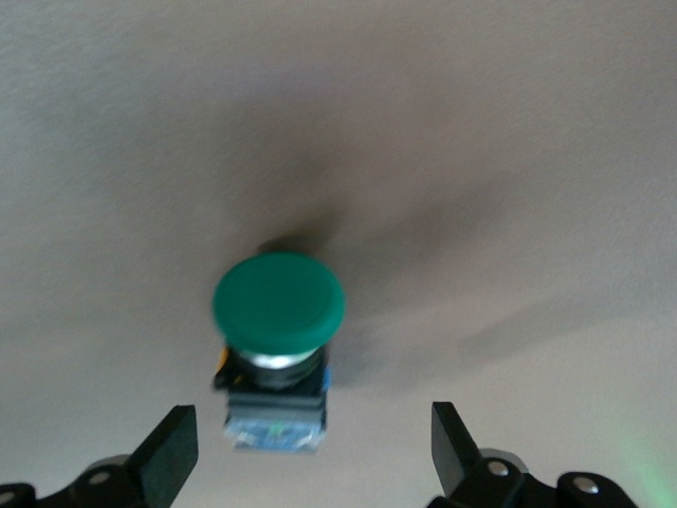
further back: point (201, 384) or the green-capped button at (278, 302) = point (201, 384)
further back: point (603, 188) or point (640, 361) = point (640, 361)
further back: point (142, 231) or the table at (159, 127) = point (142, 231)
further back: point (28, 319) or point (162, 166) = point (28, 319)
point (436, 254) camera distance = 0.13 m
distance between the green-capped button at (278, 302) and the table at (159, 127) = 0.06 m
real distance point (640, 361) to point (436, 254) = 0.11 m
